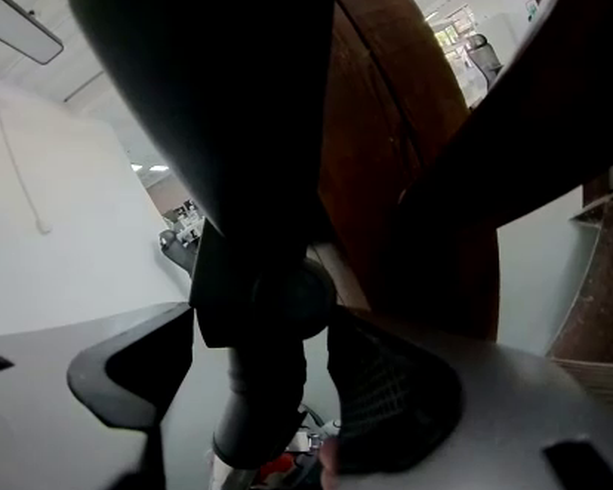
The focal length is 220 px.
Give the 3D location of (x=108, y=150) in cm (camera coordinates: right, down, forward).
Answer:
(-242.8, -108.8, 192.3)

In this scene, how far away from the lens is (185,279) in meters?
2.602

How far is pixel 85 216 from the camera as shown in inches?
48.30

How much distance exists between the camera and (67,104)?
1.195m

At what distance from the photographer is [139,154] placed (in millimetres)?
3440

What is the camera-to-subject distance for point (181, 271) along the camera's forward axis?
2.586 meters

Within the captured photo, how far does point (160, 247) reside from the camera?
7.627 ft

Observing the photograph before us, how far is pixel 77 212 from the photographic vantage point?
115.8cm

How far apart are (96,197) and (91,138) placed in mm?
903

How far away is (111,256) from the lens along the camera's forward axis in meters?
1.407

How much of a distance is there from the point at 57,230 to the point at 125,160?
6.451 ft

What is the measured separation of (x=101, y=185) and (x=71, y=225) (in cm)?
78.4

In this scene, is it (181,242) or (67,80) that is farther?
(181,242)

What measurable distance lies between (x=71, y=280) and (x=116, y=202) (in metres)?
1.203

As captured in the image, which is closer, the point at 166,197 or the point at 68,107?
the point at 68,107

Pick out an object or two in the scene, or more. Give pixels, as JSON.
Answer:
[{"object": "wand", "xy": [233, 478]}, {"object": "nozzle", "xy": [218, 15]}]

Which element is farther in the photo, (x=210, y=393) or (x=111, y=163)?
(x=111, y=163)

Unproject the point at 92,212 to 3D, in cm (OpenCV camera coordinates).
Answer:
(-176.4, -19.0, 133.9)
